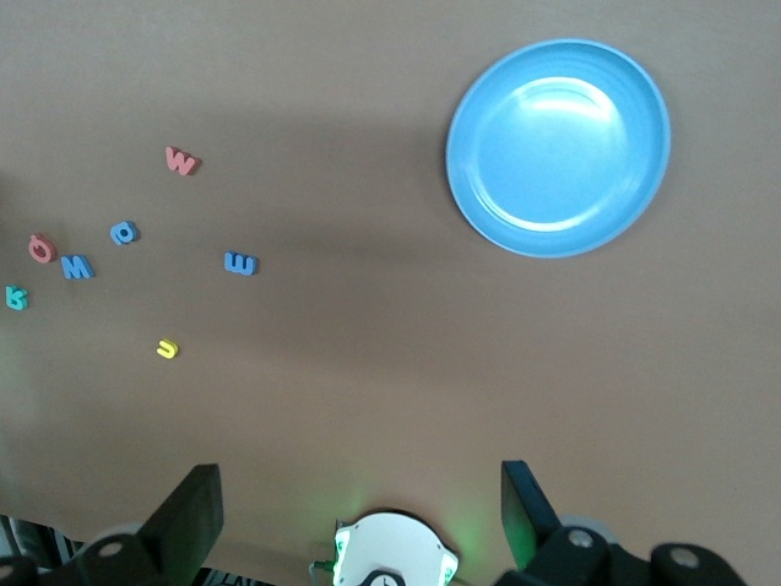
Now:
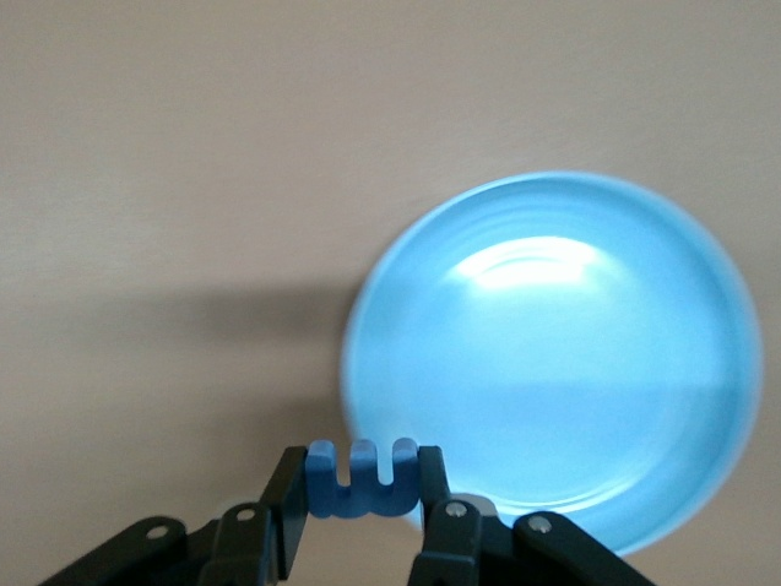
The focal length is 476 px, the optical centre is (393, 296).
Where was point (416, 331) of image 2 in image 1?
[491, 122]
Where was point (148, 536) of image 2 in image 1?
on the gripper
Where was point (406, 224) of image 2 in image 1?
[498, 58]
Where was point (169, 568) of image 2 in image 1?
on the gripper
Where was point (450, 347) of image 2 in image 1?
[507, 134]
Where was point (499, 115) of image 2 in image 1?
out of view
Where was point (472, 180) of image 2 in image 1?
[542, 37]
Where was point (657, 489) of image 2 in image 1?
[596, 228]
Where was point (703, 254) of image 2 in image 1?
[656, 102]
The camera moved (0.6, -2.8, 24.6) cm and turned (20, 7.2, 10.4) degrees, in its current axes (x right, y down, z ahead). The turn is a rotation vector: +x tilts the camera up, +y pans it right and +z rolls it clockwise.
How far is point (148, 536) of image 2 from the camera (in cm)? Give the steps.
Match in image 1: it moves with the camera, so can't triangulate
Estimated depth ≈ 10.5 cm
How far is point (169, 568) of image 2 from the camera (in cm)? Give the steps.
Match in image 1: it moves with the camera, so can't triangulate
Estimated depth ≈ 10.3 cm
